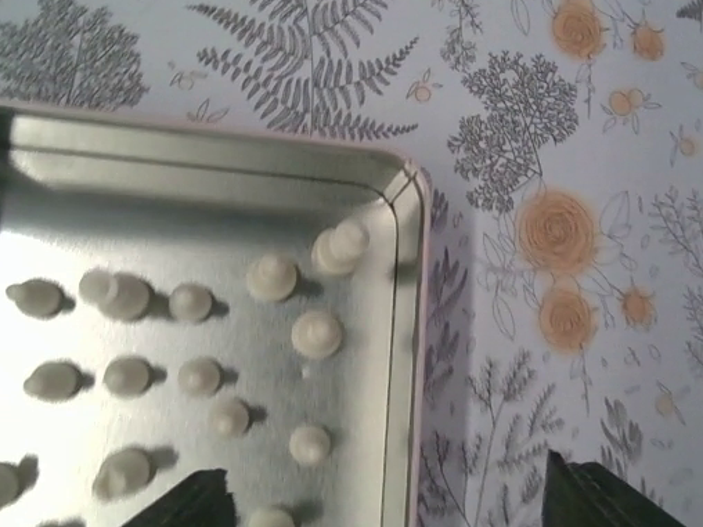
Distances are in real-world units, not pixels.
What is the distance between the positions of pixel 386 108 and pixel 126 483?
0.190 metres

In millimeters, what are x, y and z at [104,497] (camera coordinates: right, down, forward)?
(-89, 85, 217)

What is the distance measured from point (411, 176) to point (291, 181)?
0.199 ft

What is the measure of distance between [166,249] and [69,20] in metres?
0.107

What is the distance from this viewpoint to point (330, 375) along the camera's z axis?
249 mm

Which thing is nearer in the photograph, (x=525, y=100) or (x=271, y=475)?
(x=271, y=475)

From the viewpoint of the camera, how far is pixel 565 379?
0.876 feet

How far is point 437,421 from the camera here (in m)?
0.257

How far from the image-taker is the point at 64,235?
0.243 m

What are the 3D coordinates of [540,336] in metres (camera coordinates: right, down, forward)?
(0.088, 0.034, 0.268)

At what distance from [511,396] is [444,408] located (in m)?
0.032

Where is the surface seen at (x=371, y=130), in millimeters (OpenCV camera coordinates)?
(10, -60, 272)

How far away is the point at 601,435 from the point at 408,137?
164mm

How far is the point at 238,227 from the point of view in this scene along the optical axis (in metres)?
0.253

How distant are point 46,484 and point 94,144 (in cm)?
13.1

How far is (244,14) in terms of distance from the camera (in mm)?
272

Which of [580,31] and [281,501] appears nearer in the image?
[281,501]

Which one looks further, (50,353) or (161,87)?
(161,87)

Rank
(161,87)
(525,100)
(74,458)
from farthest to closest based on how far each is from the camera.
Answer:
(525,100), (161,87), (74,458)

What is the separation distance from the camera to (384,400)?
25.2 centimetres

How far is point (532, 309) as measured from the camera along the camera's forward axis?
0.270 metres

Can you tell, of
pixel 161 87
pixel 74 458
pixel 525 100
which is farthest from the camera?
pixel 525 100

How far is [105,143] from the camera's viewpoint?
23.2 centimetres
